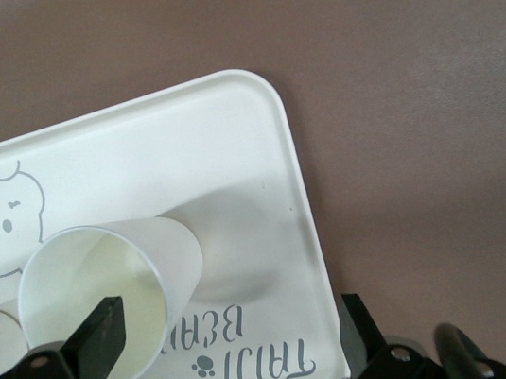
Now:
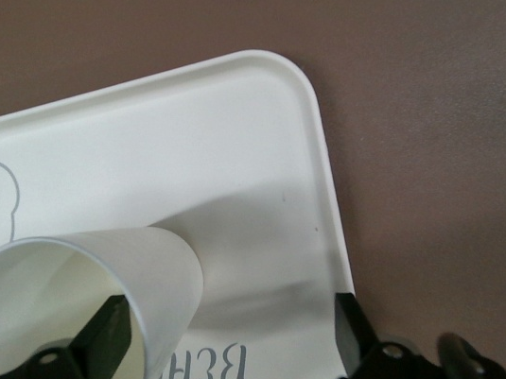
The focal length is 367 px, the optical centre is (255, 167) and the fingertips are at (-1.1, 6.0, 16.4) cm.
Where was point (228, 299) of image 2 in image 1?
[225, 271]
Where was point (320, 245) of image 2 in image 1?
[294, 220]
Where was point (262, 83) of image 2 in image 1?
[240, 95]
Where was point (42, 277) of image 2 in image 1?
[77, 259]
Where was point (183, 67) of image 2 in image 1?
[173, 87]
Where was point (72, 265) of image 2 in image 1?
[99, 248]
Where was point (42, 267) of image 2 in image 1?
[76, 252]
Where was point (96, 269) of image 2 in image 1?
[119, 251]
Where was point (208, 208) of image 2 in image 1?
[203, 199]
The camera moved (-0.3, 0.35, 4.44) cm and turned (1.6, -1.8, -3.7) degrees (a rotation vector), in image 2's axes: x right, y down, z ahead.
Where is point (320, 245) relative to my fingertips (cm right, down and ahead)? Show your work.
Match in image 1: (294, 220)
Lens distortion: small
Without the rotation = (294, 220) rotated by (-1.6, 1.8, 3.7) degrees = (302, 234)
Disparity in x = 302 - 320 = -18 px
Pixels from centre = 302 - 255 = 47 px
Depth = (focal length · move right - pixels from centre · move ahead) / disparity = (367 · (-0.3) - 47 · 4.44) / (-18) = (-110.1 - 208.68) / (-18) = -318.78 / (-18) = 17.7 cm
Right of the camera = (x - centre x) · depth / focal length = (320 - 255) · 17.7 / 367 = 3.1 cm
Down from the camera = (y - centre y) · depth / focal length = (245 - 167) · 17.7 / 367 = 3.8 cm
From the fingertips = (right, down, depth) - fingertips = (3.1, 3.8, 17.7) - (-1.1, 6.0, 16.4) = (4.2, -2.2, 1.3) cm
Between the fingers? no
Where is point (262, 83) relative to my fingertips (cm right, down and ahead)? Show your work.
Match in image 1: (240, 95)
Lens distortion: small
Without the rotation = (240, 95) rotated by (-1.6, 1.8, 3.7) degrees = (256, 105)
Disparity in y = 105 - 83 = 22 px
Pixels from centre = 105 - 167 = -62 px
Depth = (focal length · move down - pixels from centre · move ahead) / disparity = (367 · 0.35 - (-62) · 4.44) / 22 = (128.45 - (-275.28)) / 22 = 403.73 / 22 = 18.4 cm
Right of the camera = (x - centre x) · depth / focal length = (262 - 255) · 18.4 / 367 = 0.4 cm
Down from the camera = (y - centre y) · depth / focal length = (83 - 167) · 18.4 / 367 = -4.2 cm
From the fingertips = (right, down, depth) - fingertips = (0.4, -4.2, 18.4) - (-1.1, 6.0, 16.4) = (1.5, -10.2, 2.0) cm
Between the fingers? no
